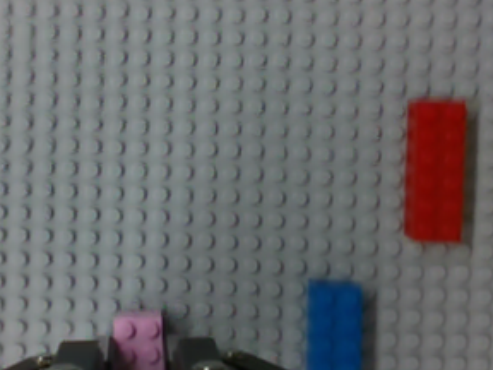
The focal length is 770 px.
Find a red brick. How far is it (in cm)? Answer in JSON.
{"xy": [435, 170], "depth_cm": 25.0}
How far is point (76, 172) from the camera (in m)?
0.261
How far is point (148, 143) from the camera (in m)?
0.261
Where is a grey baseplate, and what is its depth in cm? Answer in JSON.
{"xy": [28, 127], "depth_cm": 25.9}
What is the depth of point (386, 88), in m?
0.261
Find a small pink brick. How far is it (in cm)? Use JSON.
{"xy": [142, 334], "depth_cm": 24.6}
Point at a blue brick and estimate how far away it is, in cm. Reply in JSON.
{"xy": [336, 336], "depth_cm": 25.3}
